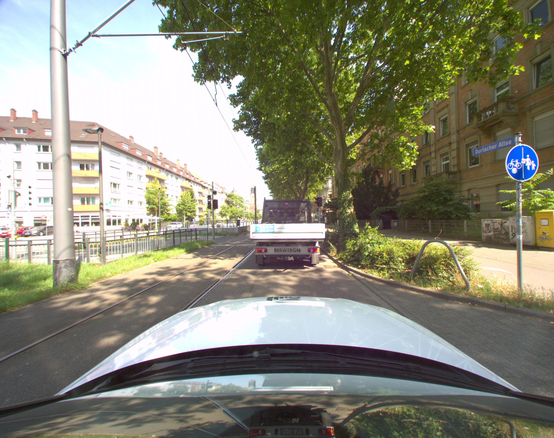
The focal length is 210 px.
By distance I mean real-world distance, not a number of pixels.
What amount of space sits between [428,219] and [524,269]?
32.1 ft

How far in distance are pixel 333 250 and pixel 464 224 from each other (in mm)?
7556

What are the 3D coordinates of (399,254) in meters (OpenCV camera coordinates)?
(3.08, 0.94, 5.38)

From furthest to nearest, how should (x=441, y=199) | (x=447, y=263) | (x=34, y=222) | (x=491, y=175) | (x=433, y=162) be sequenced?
(x=34, y=222), (x=433, y=162), (x=491, y=175), (x=441, y=199), (x=447, y=263)

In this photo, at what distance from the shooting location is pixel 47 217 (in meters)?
29.4

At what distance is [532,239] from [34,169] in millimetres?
56626

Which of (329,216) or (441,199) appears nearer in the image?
(441,199)

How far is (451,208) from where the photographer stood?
39.1ft

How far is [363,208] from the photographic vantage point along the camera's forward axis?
24.3 m

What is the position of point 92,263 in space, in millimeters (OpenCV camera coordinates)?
(-5876, 1410, 6446)

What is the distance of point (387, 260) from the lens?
17.5ft

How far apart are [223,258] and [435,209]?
41.6 ft

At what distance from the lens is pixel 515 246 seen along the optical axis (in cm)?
783

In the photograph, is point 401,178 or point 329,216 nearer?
point 401,178

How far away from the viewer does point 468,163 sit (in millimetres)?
17157

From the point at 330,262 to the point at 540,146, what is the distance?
15.8 metres

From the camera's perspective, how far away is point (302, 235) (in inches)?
229

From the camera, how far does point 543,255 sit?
646 centimetres

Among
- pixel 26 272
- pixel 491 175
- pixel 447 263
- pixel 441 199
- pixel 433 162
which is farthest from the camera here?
pixel 433 162

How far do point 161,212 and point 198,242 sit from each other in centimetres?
2969

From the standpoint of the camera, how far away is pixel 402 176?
26830 millimetres

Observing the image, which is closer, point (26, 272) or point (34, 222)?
point (26, 272)

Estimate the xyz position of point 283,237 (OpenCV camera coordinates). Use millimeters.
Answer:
(65, 538, 5869)
